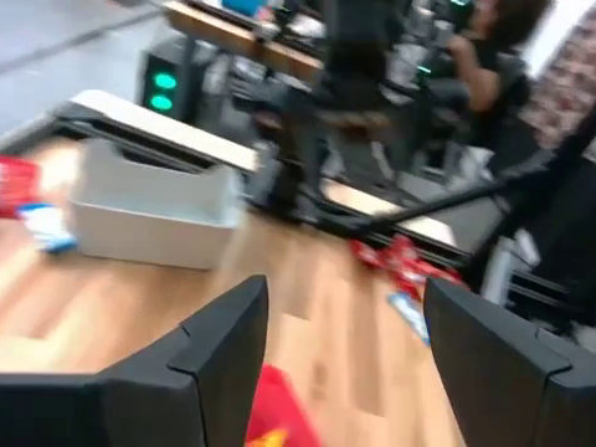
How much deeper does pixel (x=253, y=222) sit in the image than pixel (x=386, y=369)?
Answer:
0.137 m
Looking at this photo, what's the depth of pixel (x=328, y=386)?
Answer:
0.450 m
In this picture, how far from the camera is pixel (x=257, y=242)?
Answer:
0.602 m
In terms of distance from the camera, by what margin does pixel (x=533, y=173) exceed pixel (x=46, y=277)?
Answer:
0.142 m
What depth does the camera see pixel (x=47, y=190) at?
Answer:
0.536 m
